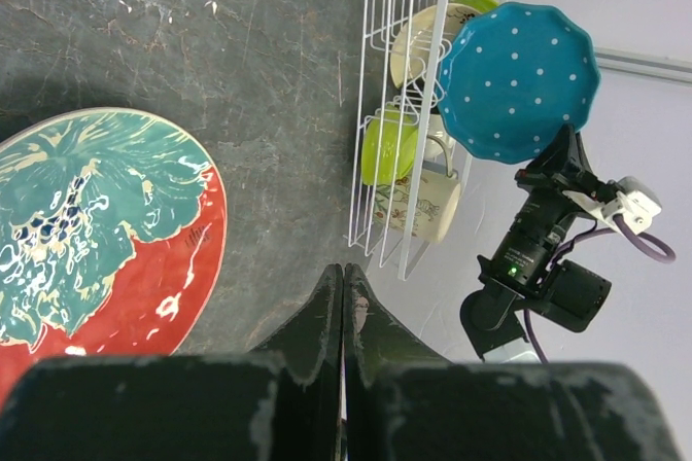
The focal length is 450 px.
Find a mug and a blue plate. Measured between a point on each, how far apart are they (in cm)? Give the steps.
Mug: at (440, 184), depth: about 63.5 cm
Blue plate: at (519, 74), depth: about 55.5 cm
Offset in the image plane: about 15.6 cm
Depth offset = 63.5 - 55.5 = 8.0 cm
Straight-line distance = sqrt(offset in the image plane^2 + depth offset^2) = sqrt(15.6^2 + 8.0^2) = 17.5 cm
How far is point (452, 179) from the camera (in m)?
0.645
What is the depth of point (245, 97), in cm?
38.5
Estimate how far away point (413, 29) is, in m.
0.602
